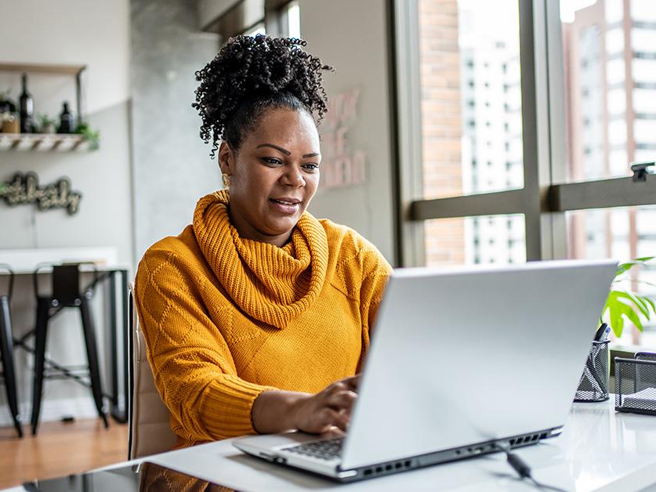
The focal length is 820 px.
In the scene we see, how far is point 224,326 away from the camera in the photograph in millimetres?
1414

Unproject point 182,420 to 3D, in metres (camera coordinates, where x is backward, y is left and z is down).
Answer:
(-1.34, 0.24, 0.29)

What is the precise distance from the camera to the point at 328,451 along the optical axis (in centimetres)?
100

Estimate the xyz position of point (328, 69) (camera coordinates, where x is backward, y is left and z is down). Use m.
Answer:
(-1.63, 0.00, -0.35)

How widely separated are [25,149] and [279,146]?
428 centimetres

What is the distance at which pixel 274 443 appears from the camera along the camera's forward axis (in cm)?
107

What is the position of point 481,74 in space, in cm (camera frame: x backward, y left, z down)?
(-366, -69, -77)

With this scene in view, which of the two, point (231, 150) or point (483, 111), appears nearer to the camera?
point (231, 150)

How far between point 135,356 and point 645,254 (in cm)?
225

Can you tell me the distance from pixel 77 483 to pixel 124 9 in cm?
517

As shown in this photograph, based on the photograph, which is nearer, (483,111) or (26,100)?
(483,111)

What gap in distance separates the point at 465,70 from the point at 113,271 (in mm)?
2581

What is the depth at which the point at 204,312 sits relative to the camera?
1.40 m

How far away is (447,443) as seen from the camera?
3.27 feet

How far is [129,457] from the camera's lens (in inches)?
61.4

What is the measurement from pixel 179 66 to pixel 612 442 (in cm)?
511

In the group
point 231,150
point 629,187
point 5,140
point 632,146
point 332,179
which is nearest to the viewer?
point 231,150

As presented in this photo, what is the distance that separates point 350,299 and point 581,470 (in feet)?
2.12

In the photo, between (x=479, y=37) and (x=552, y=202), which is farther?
(x=479, y=37)

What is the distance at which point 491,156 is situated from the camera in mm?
3600

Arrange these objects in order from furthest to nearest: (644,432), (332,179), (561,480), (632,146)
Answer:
(332,179)
(632,146)
(644,432)
(561,480)

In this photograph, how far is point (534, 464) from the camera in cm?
103

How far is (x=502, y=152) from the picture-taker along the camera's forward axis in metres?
3.53
